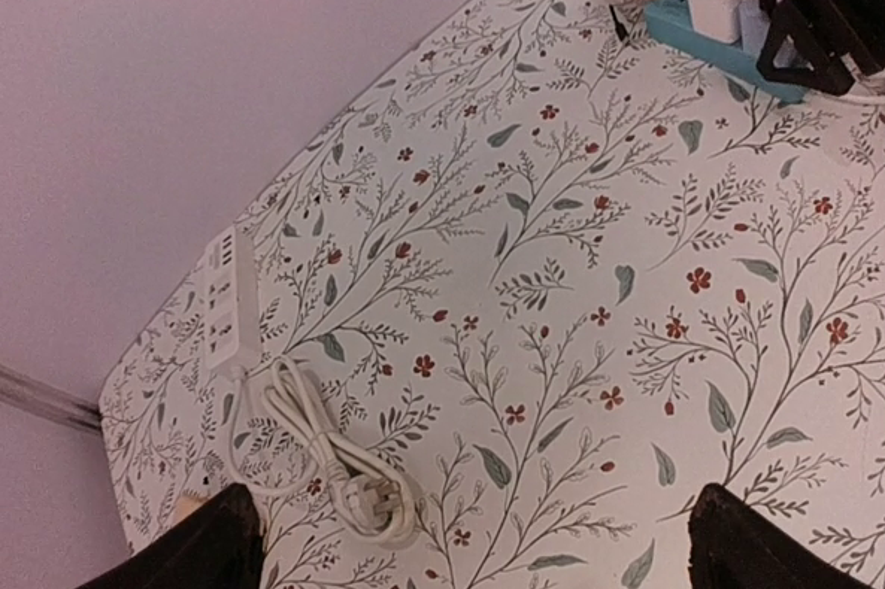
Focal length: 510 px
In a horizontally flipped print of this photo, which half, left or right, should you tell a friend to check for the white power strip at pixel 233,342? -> Right
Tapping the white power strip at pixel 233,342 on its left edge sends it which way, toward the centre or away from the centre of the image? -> Toward the centre
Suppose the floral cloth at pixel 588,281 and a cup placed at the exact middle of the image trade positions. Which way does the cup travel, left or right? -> Right
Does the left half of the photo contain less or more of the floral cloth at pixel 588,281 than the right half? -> Less
